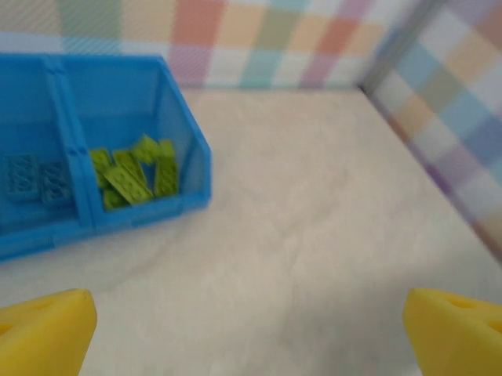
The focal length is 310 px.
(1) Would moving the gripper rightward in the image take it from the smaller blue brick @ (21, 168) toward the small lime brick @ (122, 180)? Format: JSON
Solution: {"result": "yes"}
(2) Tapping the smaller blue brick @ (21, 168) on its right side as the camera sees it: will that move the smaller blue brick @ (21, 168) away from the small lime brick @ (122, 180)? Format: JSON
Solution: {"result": "yes"}
